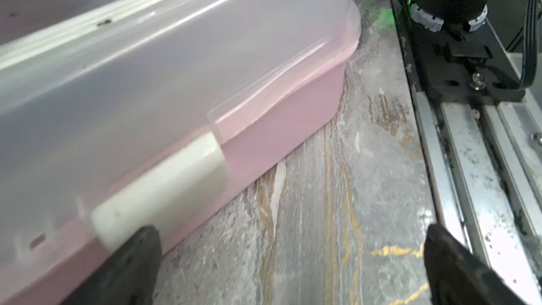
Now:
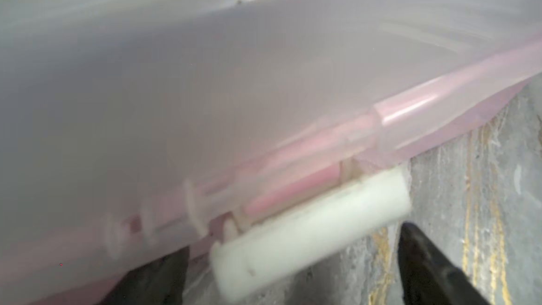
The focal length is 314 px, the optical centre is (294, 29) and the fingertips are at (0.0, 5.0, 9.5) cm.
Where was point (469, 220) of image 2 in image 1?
[327, 182]
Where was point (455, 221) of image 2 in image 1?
[317, 186]
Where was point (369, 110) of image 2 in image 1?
[206, 118]
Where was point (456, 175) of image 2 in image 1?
[317, 154]
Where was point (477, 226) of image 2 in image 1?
[332, 184]
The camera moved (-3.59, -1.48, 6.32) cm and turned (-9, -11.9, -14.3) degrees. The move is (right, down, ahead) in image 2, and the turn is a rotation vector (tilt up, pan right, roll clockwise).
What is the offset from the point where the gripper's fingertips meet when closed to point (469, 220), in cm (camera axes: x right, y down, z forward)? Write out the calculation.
In image 1: (327, 182)
Lens distortion: small
Without the rotation = (327, 182) rotated by (9, 11.9, 14.3) degrees = (358, 140)
Disparity in x = 358 - 469 = -111 px
Pixels from centre = 358 - 294 = 64 px
Depth = (focal length · move right - pixels from centre · move ahead) / disparity = (314 · (-3.59) - 64 · 6.32) / (-111) = (-1127.26 - 404.48) / (-111) = -1531.74 / (-111) = 13.8 cm
Right of the camera ≈ 7.7 cm
Down from the camera ≈ 7.9 cm
From the fingertips = (right, down, depth) - fingertips = (7.7, 7.9, 13.8) - (0.0, 5.0, 9.5) = (7.7, 2.9, 4.3) cm
Between the fingers? no
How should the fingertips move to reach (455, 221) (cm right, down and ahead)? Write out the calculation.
In image 1: (317, 186)
Lens distortion: small
Without the rotation = (317, 186) rotated by (9, 11.9, 14.3) degrees = (348, 140)
Disparity in x = 348 - 455 = -107 px
Pixels from centre = 348 - 294 = 54 px
Depth = (focal length · move right - pixels from centre · move ahead) / disparity = (314 · (-3.59) - 54 · 6.32) / (-107) = (-1127.26 - 341.28) / (-107) = -1468.54 / (-107) = 13.7 cm
Right of the camera ≈ 7.0 cm
Down from the camera ≈ 7.9 cm
From the fingertips = (right, down, depth) - fingertips = (7.0, 7.9, 13.7) - (0.0, 5.0, 9.5) = (7.0, 2.9, 4.2) cm
Between the fingers? no
